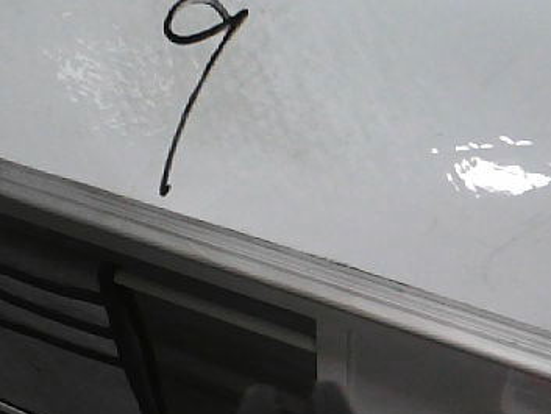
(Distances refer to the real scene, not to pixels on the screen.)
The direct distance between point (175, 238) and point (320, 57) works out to 11.3 cm.
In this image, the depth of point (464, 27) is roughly 32.2 cm.
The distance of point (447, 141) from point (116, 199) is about 16.8 cm.
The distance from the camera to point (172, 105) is 37.5 cm.
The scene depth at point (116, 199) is 39.0 cm.
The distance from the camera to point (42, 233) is 51.3 cm.
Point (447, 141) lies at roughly 32.9 cm from the camera.
